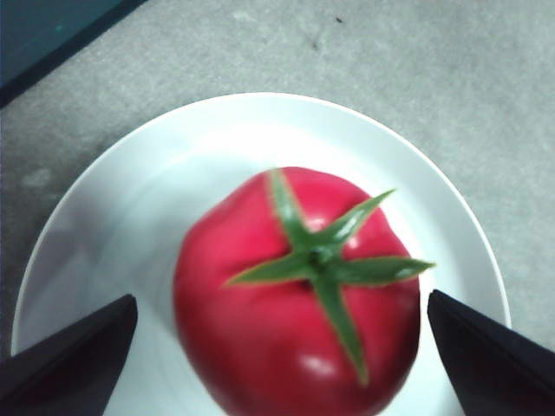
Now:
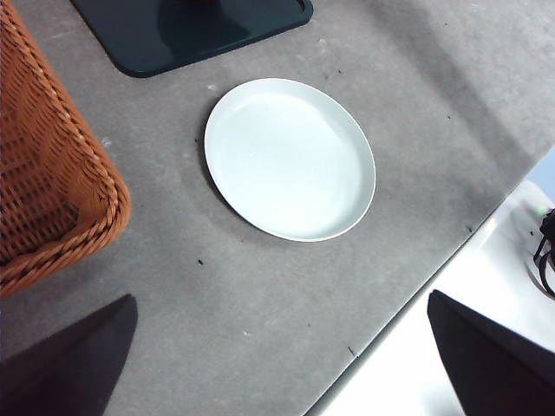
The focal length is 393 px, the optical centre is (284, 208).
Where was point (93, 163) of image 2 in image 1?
out of view
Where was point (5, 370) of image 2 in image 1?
on the gripper
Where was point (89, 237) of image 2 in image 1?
out of view
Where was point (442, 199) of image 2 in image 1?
out of view
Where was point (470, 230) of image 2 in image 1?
out of view
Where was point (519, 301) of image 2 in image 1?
out of view
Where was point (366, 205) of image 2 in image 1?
hidden
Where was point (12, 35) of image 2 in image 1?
out of view
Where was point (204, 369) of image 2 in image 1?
out of view
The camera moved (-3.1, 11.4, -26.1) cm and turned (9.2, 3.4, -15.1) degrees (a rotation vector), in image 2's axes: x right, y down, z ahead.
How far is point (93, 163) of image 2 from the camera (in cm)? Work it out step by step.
In image 1: out of view, so can't triangulate
Depth ≈ 28.0 cm
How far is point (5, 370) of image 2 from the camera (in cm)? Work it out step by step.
In image 1: it moves with the camera, so can't triangulate
Depth ≈ 8.0 cm
